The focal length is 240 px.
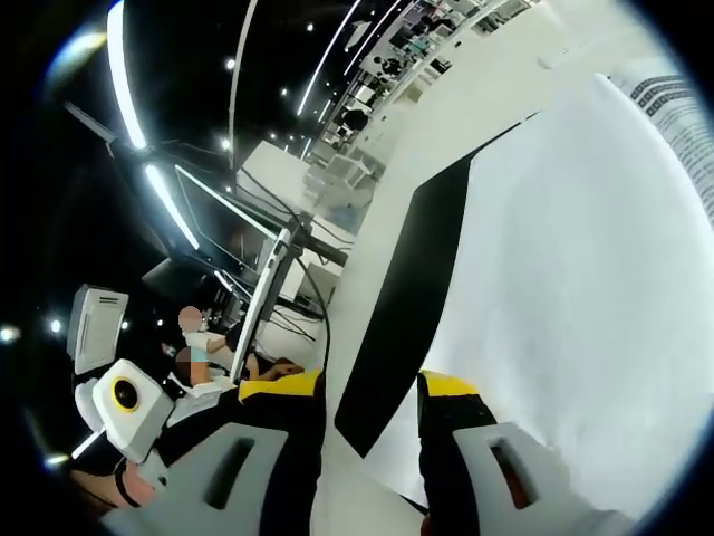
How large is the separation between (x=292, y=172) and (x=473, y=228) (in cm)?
453.2

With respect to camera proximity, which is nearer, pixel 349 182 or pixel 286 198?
pixel 349 182

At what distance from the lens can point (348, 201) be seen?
3.548 meters

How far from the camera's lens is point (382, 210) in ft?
1.378

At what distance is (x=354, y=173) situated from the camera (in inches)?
116.19

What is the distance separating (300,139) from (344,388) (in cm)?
515.6

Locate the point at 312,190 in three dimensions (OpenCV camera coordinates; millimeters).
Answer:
(-889, -1394, 3726)

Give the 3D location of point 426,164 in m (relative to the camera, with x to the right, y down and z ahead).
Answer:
(0.094, -0.168, 0.329)

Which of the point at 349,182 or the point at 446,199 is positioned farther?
the point at 349,182

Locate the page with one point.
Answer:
[581, 280]

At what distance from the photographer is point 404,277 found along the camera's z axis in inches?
9.42

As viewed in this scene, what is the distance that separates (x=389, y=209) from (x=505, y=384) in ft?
1.099

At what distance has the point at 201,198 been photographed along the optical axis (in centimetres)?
34.3

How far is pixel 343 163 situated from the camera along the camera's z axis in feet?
9.407

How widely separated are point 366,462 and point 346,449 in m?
0.038

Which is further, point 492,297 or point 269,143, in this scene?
point 269,143

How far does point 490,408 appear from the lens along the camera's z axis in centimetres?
9.2

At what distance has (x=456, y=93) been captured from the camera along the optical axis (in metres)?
0.368
